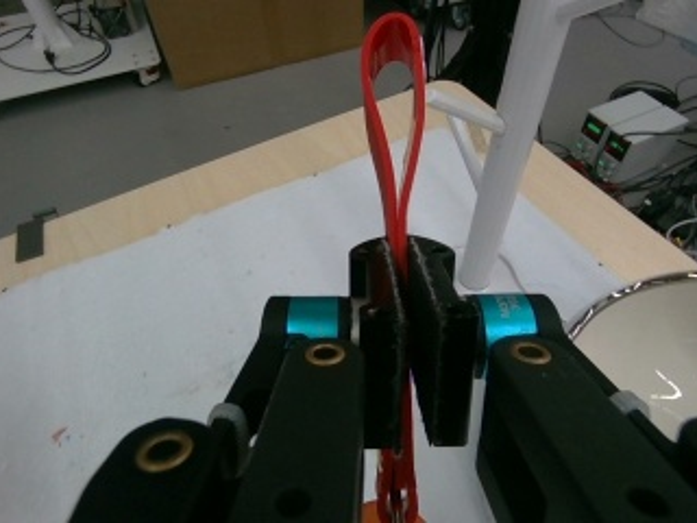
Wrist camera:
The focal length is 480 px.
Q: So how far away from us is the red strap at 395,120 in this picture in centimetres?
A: about 47.5 cm
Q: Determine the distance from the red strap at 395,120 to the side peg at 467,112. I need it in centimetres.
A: about 28.9 cm
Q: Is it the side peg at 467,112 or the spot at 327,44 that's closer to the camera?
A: the side peg at 467,112
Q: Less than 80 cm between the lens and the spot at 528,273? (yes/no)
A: yes
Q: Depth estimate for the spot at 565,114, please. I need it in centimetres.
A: about 154.5 cm
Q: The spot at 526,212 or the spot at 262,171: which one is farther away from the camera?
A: the spot at 262,171
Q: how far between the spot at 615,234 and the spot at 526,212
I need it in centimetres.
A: about 6.7 cm
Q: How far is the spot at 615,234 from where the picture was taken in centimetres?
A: about 35.8 cm
